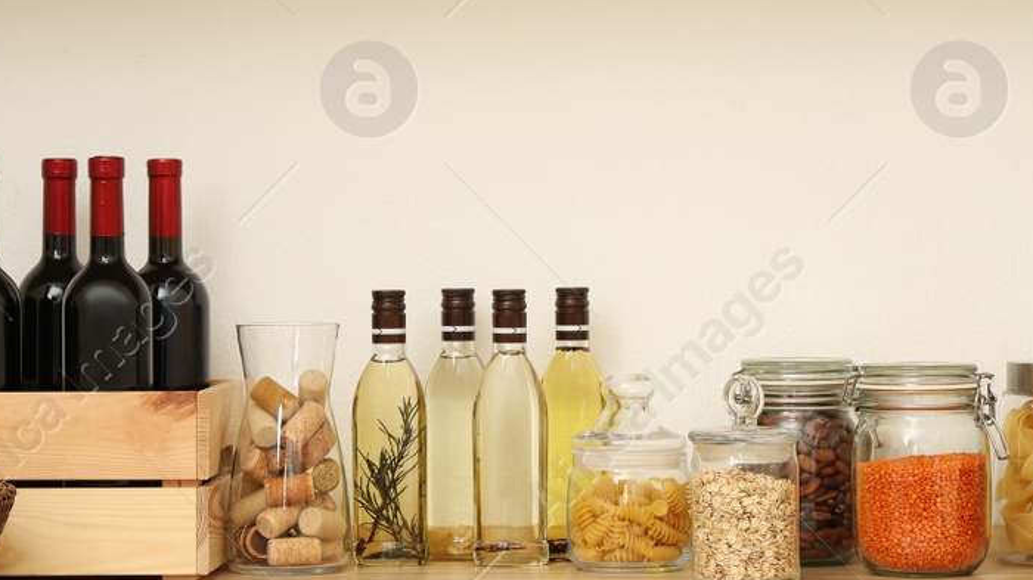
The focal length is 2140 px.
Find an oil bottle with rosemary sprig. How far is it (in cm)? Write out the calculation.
Location: (390, 443)
Opposite edges: (388, 290), (390, 561)
Size in pixels = sqrt((390 - 388)**2 + (561 - 290)**2) = 271 px
Physical size ~ 24.7 cm
Depth = focal length * physical size / size in pixels = 2140 * 24.7 / 271 = 195.0 cm
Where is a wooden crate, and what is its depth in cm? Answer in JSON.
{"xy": [81, 455], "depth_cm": 179.8}
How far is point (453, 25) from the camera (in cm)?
204.6
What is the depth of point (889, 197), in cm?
204.4
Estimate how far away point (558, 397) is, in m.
1.957
